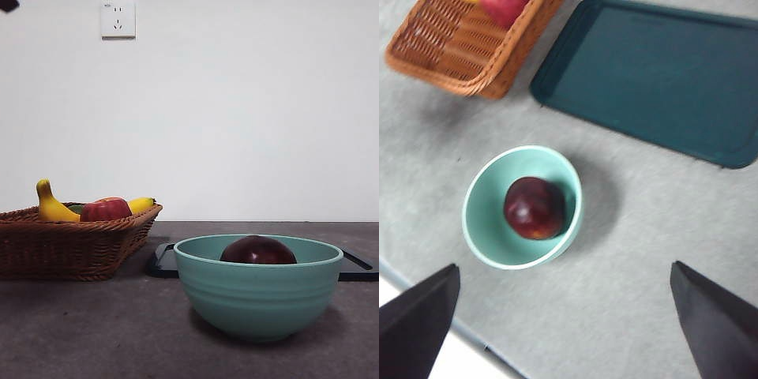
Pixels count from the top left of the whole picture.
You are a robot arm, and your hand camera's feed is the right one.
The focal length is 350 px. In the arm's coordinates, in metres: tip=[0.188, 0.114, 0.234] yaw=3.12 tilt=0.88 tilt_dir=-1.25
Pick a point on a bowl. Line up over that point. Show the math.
Bowl: at (484, 205)
Spot straight below the gripper: (660, 324)
Error right in the image ≈ -0.161 m
Error up in the image ≈ 0.116 m
Image right, in the arm's axes = (cos(yaw), sin(yaw)) = (cos(3.12), sin(3.12)) = (-1.000, 0.022)
Image up, in the arm's axes = (-sin(yaw), cos(yaw)) = (-0.022, -1.000)
Move = error right × image right + error up × image up = -0.161 × (-1.000, 0.022) + 0.116 × (-0.022, -1.000) = (0.158, -0.120) m
New position = tip + move = (0.188, 0.114) + (0.158, -0.120) = (0.346, -0.006) m
Distance to move = √(0.158² + (-0.120)²) = 0.198 m
Lined up before moving (within 0.02 m)? 0.198 ≥ 0.02, so no
